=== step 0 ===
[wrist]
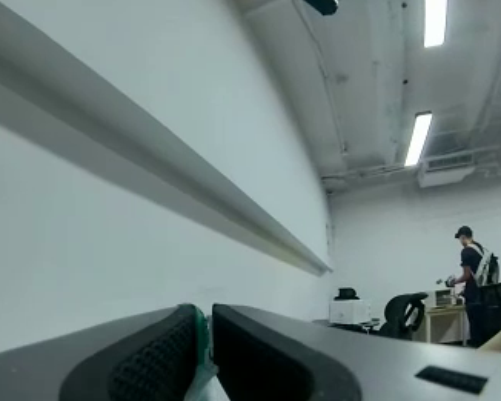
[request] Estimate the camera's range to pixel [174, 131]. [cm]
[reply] 63 cm
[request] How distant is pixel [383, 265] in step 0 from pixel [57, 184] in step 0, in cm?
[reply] 517 cm
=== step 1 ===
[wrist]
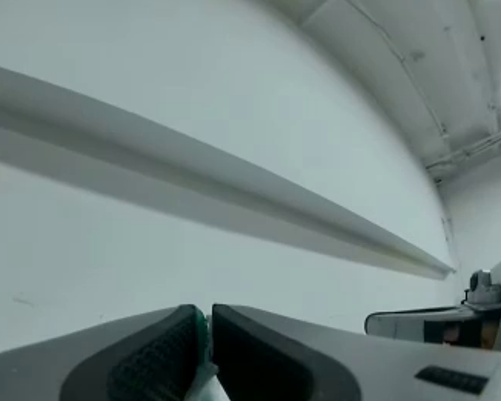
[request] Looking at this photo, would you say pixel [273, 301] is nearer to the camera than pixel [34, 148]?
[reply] no
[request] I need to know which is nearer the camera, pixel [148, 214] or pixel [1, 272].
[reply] pixel [1, 272]
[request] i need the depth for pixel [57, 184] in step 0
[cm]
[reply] 44 cm
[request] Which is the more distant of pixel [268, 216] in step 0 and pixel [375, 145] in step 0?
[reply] pixel [375, 145] in step 0
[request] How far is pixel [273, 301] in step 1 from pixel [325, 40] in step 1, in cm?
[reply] 217 cm
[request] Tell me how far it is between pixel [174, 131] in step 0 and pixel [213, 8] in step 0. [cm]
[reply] 103 cm
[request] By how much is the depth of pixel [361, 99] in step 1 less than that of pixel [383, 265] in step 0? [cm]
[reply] 241 cm
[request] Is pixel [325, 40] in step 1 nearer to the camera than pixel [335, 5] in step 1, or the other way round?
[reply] pixel [335, 5] in step 1
